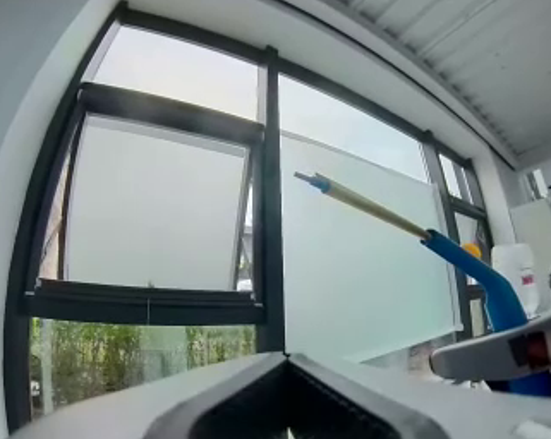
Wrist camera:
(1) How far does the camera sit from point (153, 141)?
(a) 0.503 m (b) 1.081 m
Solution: (b) 1.081 m
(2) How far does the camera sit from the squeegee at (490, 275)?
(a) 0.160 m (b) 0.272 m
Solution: (a) 0.160 m
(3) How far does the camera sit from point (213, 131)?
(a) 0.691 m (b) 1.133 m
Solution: (b) 1.133 m
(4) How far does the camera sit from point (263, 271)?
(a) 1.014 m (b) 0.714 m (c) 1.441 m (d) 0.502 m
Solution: (a) 1.014 m
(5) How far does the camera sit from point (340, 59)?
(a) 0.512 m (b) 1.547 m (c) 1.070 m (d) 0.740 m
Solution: (b) 1.547 m
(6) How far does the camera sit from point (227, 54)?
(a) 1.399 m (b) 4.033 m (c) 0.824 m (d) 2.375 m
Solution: (a) 1.399 m
